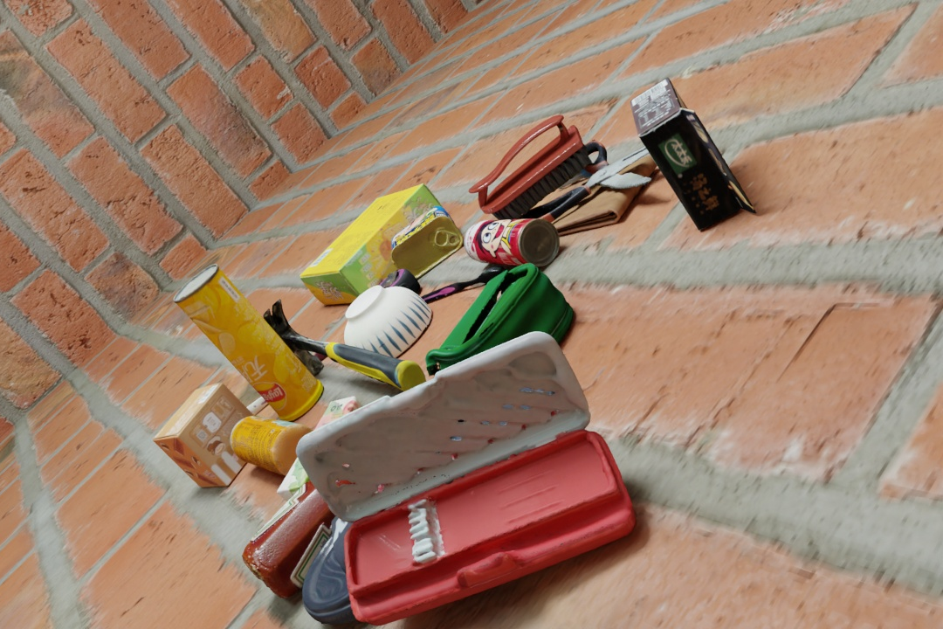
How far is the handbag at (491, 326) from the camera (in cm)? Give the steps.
Edge pixels: (426, 354), (575, 316)
Physical span across the view ~ 14.8 cm
Span in pixels = sqrt((575 - 426)**2 + (354 - 316)**2) = 154 px
Focal length ~ 800 px
Distance = focal length * physical span / span in pixels = 800 * 14.8 / 154 = 76.9 cm
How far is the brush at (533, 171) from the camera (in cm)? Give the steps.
Edge pixels: (480, 207), (580, 135)
Physical span across the view ~ 14.9 cm
Span in pixels = sqrt((580 - 480)**2 + (207 - 135)**2) = 123 px
Distance = focal length * physical span / span in pixels = 800 * 14.9 / 123 = 96.9 cm
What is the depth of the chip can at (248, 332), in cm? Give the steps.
Edge pixels: (192, 279), (310, 409)
Physical span across the view ~ 22.1 cm
Span in pixels = sqrt((310 - 192)**2 + (409 - 279)**2) = 176 px
Distance = focal length * physical span / span in pixels = 800 * 22.1 / 176 = 100.5 cm
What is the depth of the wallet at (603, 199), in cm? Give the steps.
Edge pixels: (561, 236), (657, 168)
Physical span across the view ~ 13.5 cm
Span in pixels = sqrt((657 - 561)**2 + (236 - 168)**2) = 118 px
Distance = focal length * physical span / span in pixels = 800 * 13.5 / 118 = 91.5 cm
